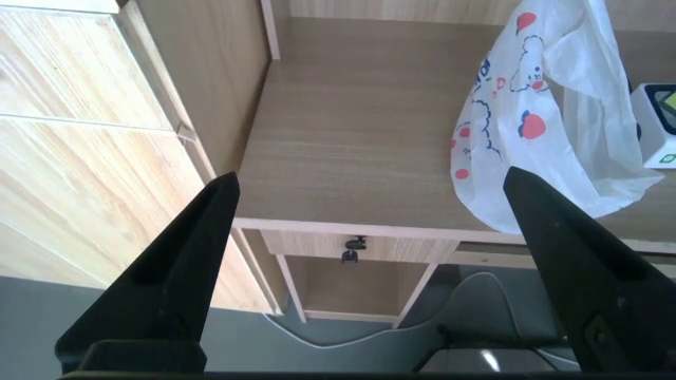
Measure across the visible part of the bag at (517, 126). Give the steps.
True size ≈ 25.1 cm
Endpoints: (450, 154), (627, 82)
Size in the image = √((627 - 450)² + (154 - 82)²) = 191 px
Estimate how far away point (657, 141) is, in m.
0.480
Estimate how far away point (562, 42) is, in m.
0.503
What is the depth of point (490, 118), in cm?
42.9
